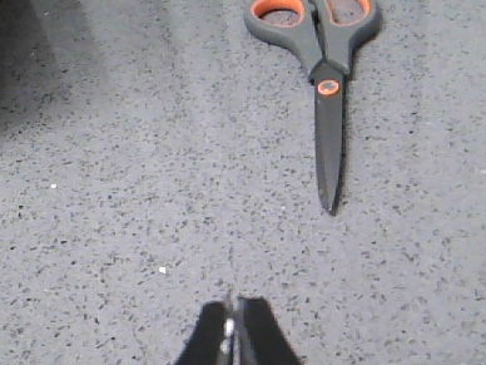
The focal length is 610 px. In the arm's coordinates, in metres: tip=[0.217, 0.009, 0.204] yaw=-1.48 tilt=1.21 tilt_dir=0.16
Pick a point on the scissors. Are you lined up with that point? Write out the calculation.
Scissors: pixel (322, 54)
Spot straight below the gripper: below the image
Error right in the image ≈ 0.037 m
Error up in the image ≈ 0.234 m
Image right, in the arm's axes = (cos(yaw), sin(yaw)) = (cos(-1.48), sin(-1.48)) = (0.091, -0.996)
Image up, in the arm's axes = (-sin(yaw), cos(yaw)) = (0.996, 0.091)
Move = error right · image right + error up · image up = 0.037 · (0.091, -0.996) + 0.234 · (0.996, 0.091) = (0.236, -0.016) m
New position = tip + move = (0.217, 0.009) + (0.236, -0.016) = (0.453, -0.007) m
Length of the move = √(0.236² + (-0.016)²) = 0.237 m
Lined up (within 0.02 m)? 0.237 ≥ 0.02, so no
